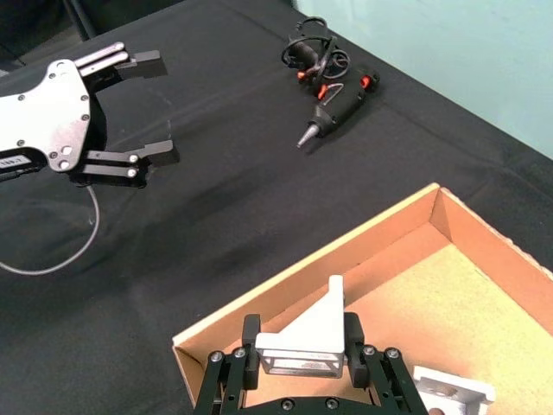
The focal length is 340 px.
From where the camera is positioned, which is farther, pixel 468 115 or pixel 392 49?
pixel 392 49

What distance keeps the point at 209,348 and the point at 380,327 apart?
0.112 m

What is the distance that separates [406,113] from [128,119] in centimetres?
31.2

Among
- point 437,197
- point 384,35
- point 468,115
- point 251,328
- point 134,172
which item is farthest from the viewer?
point 384,35

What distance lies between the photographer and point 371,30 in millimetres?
788

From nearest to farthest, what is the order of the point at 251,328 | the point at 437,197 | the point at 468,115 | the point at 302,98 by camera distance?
the point at 251,328 → the point at 437,197 → the point at 468,115 → the point at 302,98

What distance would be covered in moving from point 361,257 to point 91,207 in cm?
25.5

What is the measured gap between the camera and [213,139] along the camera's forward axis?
14.08 inches

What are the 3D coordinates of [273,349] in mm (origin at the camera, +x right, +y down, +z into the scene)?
(-1, 58, 139)

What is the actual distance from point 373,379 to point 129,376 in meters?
0.180

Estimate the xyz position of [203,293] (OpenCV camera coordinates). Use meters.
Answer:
(-0.055, 0.064, 0.257)

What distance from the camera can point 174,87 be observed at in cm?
42.8

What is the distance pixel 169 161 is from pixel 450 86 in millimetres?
637

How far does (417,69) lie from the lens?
0.718m

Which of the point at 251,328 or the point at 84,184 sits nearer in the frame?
the point at 251,328

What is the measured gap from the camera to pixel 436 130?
31.3cm

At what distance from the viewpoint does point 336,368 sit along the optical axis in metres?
0.141

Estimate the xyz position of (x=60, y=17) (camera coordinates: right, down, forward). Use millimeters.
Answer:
(-1145, -1012, 1789)

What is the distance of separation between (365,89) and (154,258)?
0.269 m

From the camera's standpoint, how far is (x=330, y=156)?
319mm

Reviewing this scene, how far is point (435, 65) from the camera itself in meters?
0.668

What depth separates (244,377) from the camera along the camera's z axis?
0.129m

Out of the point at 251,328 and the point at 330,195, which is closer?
the point at 251,328
